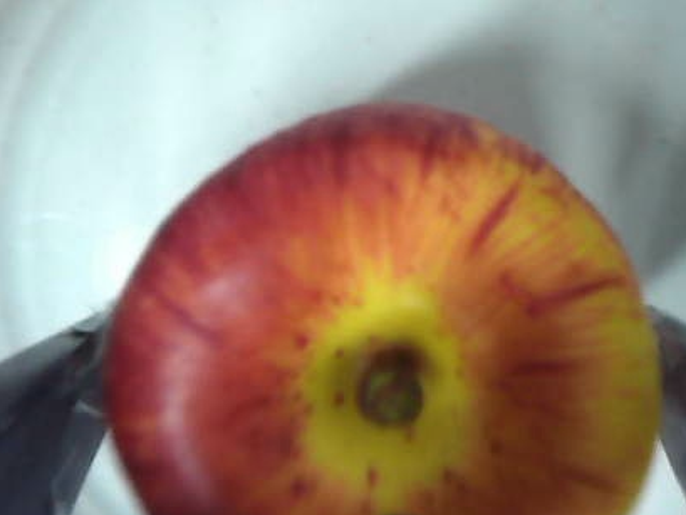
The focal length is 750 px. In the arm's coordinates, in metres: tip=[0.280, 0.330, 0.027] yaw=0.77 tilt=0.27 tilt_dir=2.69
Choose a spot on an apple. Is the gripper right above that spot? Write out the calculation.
Apple: pixel (386, 344)
Going straight down, the gripper lands at: (383, 328)
Gap right in the image: about 0.005 m
Gap up in the image: about 0.014 m (measured in the arm's xy plane; from this camera angle, the point appears below the landing spot)
Image right, in the arm's axes = (cos(yaw), sin(yaw)) = (cos(0.77), sin(0.77)) = (0.718, 0.696)
Image up, in the arm's axes = (-sin(yaw), cos(yaw)) = (-0.696, 0.718)
Move = gap right * image right + gap up * image up = 0.005 * (0.718, 0.696) + 0.014 * (-0.696, 0.718) = (-0.006, 0.014) m
Target = tip + move = (0.280, 0.330) + (-0.006, 0.014) = (0.274, 0.344) m
Length of the move = sqrt((-0.006)^2 + 0.014^2) = 0.015 m
Lined up (within 0.02 m)? 0.015 < 0.02, so yes
